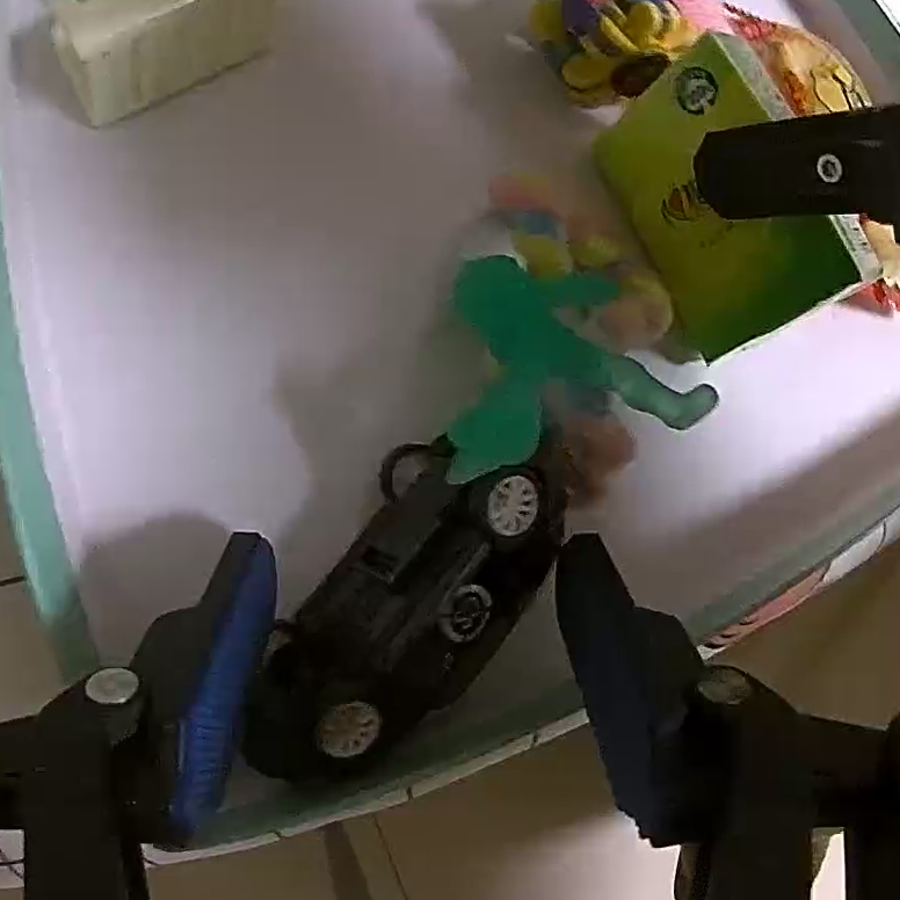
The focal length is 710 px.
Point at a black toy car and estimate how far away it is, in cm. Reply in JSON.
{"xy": [442, 574], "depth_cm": 10.7}
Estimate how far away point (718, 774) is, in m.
0.062
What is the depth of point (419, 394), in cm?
14.8
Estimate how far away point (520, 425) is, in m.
0.122
